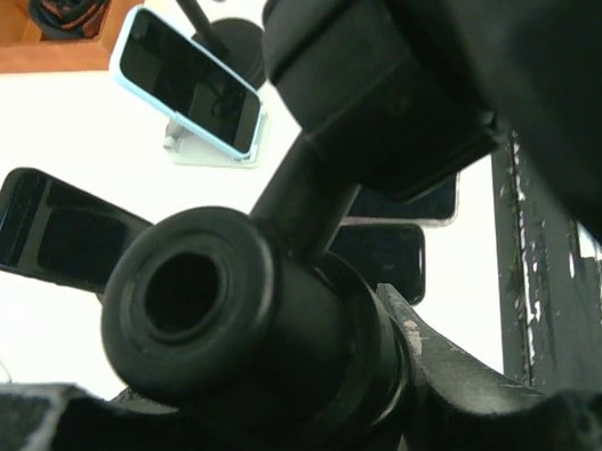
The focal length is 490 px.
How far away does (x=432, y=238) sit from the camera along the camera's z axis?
1.459 ft

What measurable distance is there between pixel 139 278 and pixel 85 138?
0.594m

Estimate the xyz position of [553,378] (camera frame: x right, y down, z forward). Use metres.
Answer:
(0.203, 0.123, 0.379)

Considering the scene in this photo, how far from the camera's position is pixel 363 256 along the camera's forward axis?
1.466 feet

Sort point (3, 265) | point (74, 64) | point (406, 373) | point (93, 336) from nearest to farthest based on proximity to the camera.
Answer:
point (406, 373) < point (3, 265) < point (93, 336) < point (74, 64)

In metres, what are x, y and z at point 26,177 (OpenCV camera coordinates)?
(-0.191, -0.033, 0.358)

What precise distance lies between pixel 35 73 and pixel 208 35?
0.896ft

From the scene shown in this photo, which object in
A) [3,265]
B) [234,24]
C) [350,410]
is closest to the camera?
[350,410]

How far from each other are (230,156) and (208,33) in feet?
0.426

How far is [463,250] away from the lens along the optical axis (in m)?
0.434

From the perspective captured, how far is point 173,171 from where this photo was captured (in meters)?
0.548

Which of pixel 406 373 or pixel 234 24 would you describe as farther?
pixel 234 24

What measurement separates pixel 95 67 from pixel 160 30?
0.788ft

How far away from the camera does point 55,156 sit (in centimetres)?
60.1

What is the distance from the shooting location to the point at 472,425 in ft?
0.172

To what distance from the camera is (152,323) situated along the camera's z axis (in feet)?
0.194

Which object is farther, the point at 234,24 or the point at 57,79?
the point at 57,79

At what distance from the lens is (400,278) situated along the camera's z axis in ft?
1.415

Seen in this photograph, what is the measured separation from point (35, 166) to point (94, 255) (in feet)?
0.847

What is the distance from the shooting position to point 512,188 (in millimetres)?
440

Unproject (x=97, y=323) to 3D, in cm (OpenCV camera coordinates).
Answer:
(-20.5, 10.0, 51.2)

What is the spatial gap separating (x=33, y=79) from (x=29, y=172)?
363mm

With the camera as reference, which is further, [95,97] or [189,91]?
[95,97]
